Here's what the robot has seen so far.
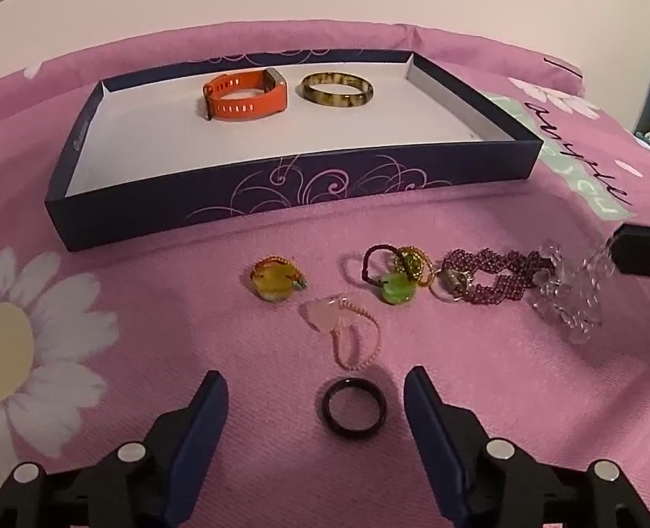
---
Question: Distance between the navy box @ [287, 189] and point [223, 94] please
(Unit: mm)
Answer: 158

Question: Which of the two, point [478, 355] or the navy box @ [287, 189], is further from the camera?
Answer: navy box @ [287, 189]

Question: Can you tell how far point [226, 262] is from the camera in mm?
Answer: 166

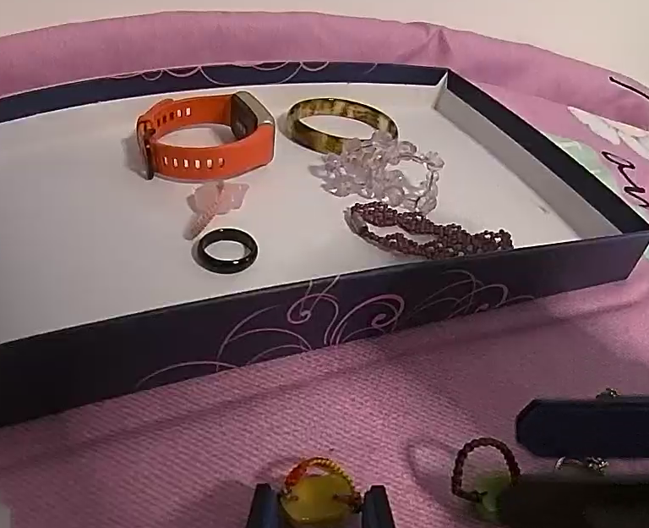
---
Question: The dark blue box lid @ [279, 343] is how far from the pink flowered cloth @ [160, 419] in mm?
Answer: 41

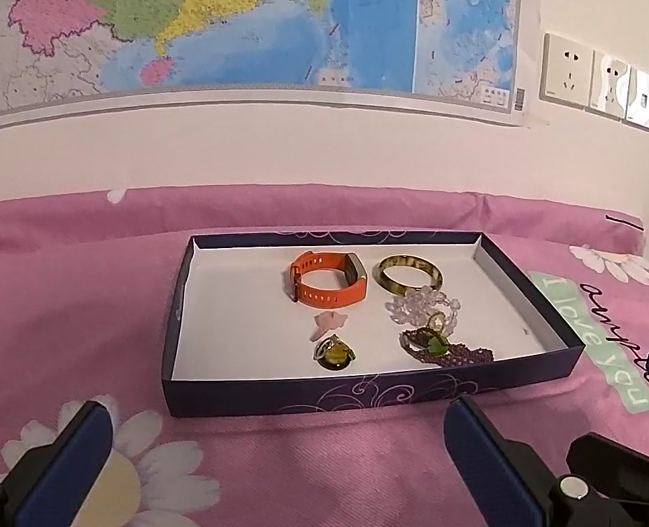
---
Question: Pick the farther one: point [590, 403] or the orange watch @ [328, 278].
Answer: orange watch @ [328, 278]

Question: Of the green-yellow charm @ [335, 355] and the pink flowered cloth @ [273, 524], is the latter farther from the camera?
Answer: No.

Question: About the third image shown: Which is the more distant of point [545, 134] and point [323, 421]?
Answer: point [545, 134]

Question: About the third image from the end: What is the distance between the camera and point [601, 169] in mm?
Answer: 282

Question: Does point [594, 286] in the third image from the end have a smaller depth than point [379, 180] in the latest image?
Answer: Yes.

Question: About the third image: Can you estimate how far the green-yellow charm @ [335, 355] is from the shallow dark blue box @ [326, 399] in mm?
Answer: 45

